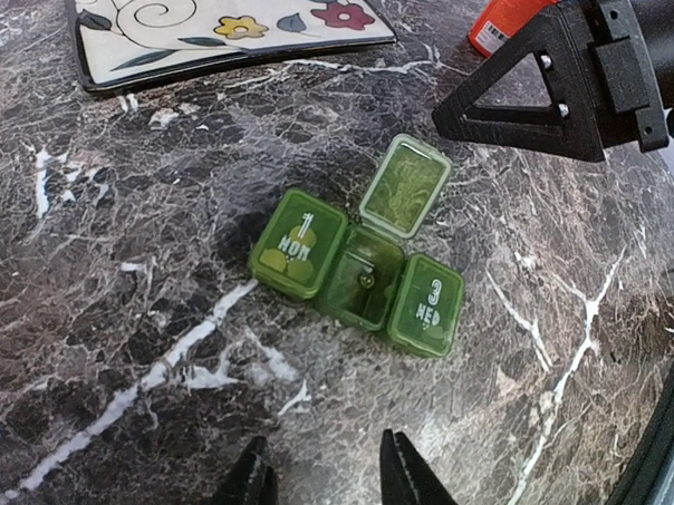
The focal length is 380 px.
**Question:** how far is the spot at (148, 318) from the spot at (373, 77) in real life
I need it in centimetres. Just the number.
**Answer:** 20.1

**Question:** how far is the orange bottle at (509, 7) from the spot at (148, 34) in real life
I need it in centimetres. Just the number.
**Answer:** 28.5

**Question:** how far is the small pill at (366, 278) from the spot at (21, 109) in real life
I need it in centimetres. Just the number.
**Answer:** 20.3

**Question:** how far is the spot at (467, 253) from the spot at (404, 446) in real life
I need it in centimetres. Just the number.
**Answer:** 13.9

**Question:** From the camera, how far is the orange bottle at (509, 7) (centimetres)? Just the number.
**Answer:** 26.1

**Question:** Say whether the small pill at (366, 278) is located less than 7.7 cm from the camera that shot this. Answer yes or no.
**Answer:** no

